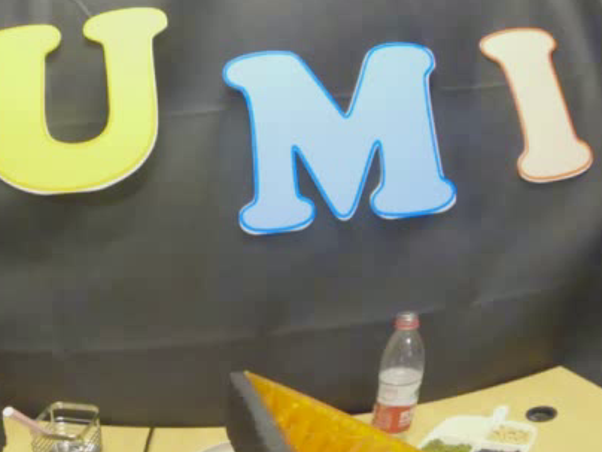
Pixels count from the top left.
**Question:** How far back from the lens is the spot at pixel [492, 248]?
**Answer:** Around 781 millimeters

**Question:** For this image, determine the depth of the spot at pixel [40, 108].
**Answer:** Around 628 millimeters

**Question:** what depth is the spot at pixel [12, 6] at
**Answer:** Around 628 millimeters

